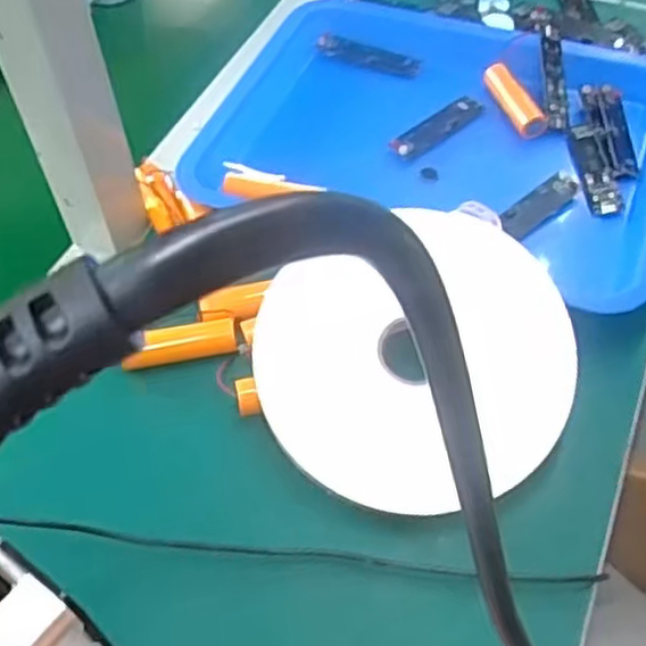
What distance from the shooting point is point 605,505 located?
1.452ft

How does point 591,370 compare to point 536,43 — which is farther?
point 536,43

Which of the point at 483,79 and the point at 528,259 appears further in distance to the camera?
the point at 483,79

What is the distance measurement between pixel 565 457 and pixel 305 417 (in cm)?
14.5

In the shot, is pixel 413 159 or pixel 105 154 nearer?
pixel 105 154

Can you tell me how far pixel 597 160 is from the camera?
592mm

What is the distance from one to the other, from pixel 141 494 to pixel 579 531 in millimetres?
236

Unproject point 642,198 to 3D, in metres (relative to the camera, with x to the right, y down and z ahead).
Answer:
(0.222, -0.087, 0.561)

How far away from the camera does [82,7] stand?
1.423 ft

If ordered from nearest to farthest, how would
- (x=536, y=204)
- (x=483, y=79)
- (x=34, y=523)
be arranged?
(x=34, y=523)
(x=536, y=204)
(x=483, y=79)

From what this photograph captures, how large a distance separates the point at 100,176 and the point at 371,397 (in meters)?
0.217

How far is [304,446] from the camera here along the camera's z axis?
1.460 ft

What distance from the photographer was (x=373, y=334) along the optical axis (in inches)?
18.46

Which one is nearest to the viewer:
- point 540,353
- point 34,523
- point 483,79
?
point 34,523

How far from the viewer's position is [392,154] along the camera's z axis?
611 millimetres

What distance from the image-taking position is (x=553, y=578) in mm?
426

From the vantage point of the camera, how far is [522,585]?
42.6cm

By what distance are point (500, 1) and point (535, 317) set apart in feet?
1.250

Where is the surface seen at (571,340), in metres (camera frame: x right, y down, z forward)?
(0.142, 0.010, 0.463)

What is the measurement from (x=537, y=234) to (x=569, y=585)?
0.770ft

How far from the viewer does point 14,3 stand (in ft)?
1.348

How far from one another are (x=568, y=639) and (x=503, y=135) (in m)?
0.379

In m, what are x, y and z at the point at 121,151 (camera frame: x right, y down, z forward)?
(-0.128, -0.109, 0.518)
